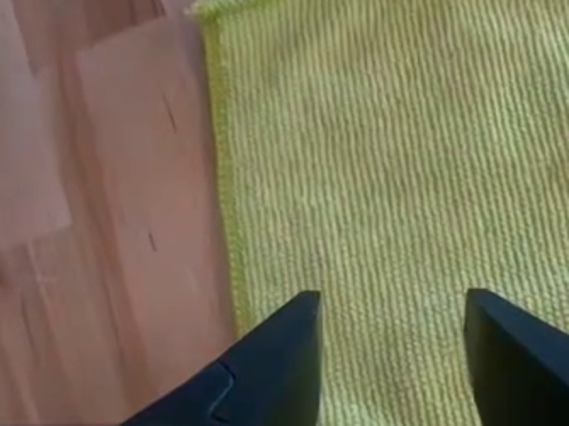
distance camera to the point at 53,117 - 16.4 cm
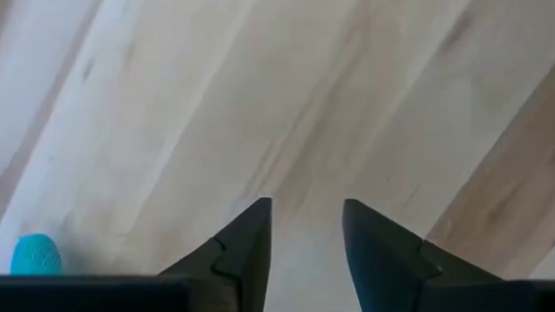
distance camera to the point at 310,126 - 16.1 cm
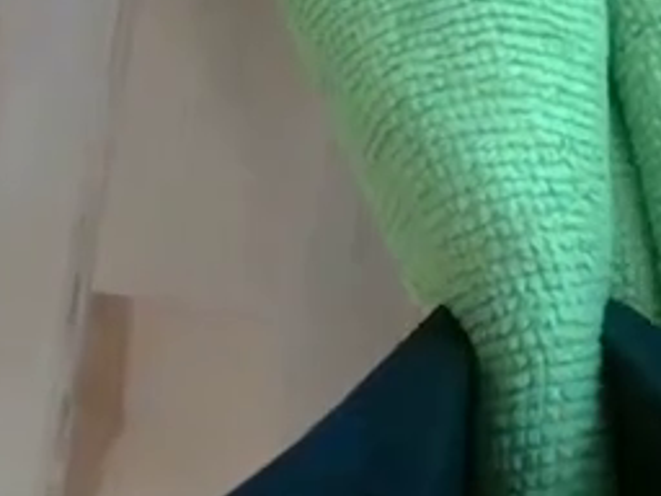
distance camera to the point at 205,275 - 15.8 cm
